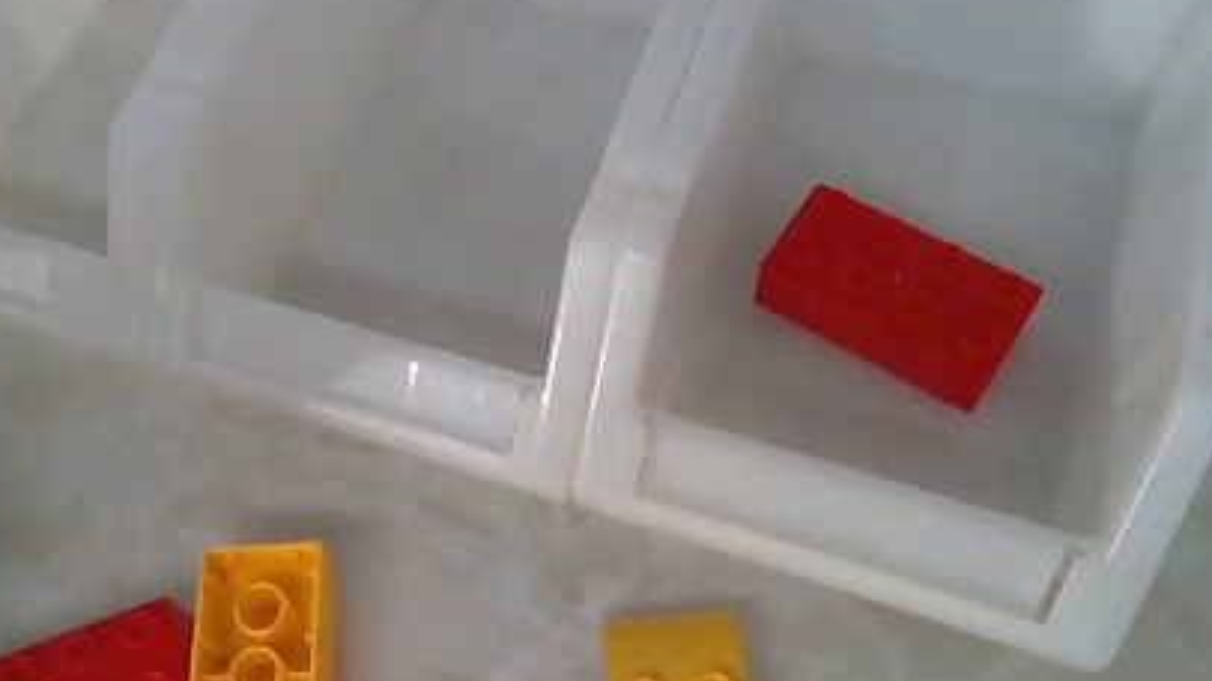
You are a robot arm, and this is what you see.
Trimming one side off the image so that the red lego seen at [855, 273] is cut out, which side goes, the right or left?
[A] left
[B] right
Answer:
[B] right
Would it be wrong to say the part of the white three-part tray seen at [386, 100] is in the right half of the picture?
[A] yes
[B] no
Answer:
[A] yes
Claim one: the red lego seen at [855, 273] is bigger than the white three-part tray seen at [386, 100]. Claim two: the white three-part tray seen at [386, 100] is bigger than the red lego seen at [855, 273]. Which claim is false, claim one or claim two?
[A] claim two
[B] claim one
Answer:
[B] claim one
